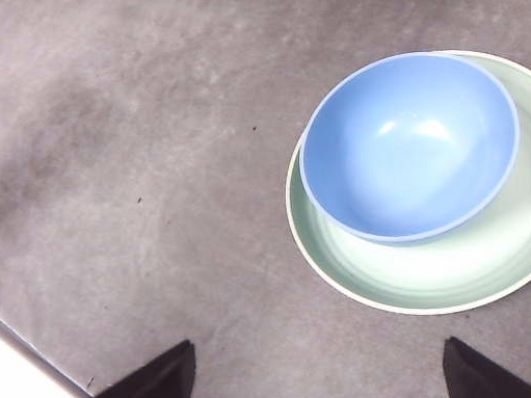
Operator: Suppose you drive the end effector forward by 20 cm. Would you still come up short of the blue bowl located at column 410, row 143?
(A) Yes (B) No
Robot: (A)
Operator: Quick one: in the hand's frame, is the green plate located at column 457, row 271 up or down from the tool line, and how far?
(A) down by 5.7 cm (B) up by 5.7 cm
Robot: (A)
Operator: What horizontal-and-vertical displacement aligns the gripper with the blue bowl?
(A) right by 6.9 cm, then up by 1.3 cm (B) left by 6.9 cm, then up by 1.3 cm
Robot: (A)
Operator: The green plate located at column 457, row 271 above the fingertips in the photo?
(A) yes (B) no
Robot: (A)
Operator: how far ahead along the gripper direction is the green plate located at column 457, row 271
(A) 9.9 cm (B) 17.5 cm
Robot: (B)
